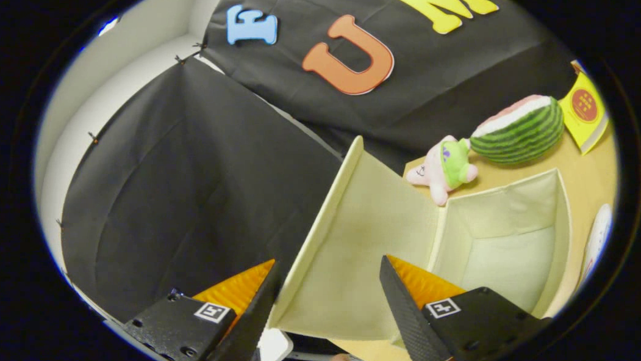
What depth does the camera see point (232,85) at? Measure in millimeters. 772 millimeters
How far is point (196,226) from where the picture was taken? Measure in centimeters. 59.9 centimeters
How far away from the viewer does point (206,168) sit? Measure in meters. 0.667 meters
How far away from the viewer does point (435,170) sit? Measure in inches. 18.0 inches
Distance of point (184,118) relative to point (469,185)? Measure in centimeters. 105.8 centimeters
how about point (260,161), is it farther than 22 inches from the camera Yes
